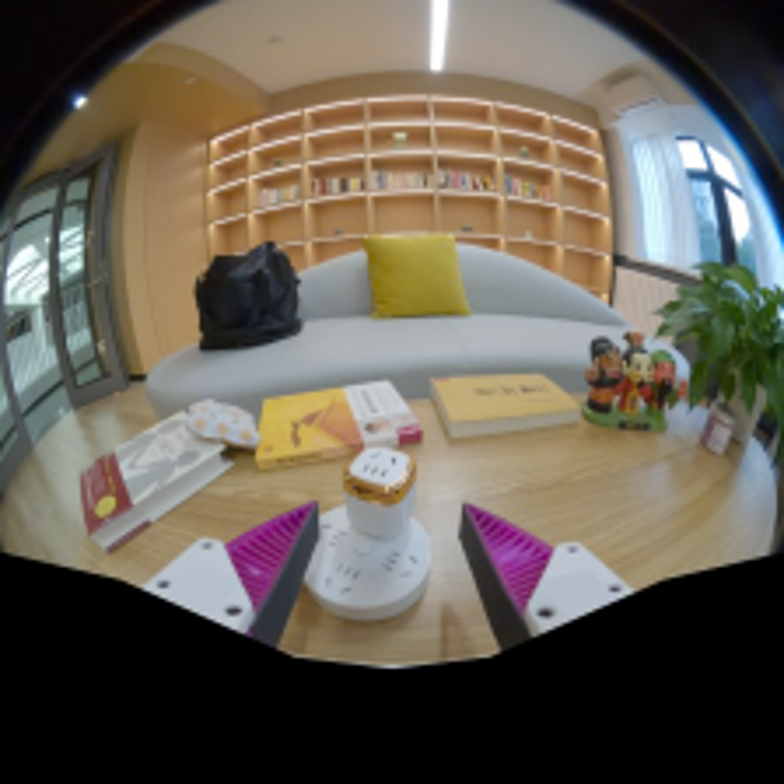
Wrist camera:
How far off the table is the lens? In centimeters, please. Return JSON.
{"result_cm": 21.8}
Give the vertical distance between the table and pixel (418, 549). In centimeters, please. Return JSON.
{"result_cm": 2.7}
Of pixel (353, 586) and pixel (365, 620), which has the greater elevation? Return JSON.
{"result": "pixel (353, 586)"}
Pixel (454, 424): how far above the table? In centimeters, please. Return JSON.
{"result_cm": 2.2}
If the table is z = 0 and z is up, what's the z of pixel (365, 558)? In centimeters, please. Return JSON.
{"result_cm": 2.8}
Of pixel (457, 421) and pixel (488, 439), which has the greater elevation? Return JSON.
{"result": "pixel (457, 421)"}
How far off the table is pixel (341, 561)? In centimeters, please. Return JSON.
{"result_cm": 2.9}
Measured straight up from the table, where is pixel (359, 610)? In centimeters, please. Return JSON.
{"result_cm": 2.1}
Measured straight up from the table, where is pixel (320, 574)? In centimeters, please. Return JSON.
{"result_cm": 2.9}
